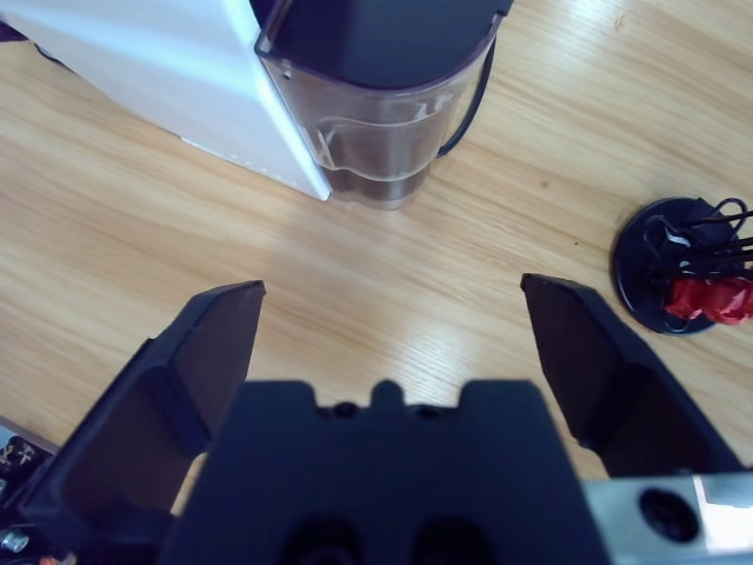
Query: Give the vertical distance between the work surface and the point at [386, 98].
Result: 6.5 inches
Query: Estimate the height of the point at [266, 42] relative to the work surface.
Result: 6.7 inches
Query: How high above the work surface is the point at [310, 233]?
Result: 0.0 inches
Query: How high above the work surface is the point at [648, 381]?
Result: 8.2 inches
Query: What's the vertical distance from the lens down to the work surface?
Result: 11.1 inches
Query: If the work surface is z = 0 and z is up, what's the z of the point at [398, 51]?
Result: 6.6 inches
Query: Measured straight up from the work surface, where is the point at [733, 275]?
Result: 2.9 inches
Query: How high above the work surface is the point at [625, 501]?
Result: 9.3 inches
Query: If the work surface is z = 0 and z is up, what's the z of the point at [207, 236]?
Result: 0.0 inches
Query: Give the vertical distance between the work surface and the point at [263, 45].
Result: 6.7 inches
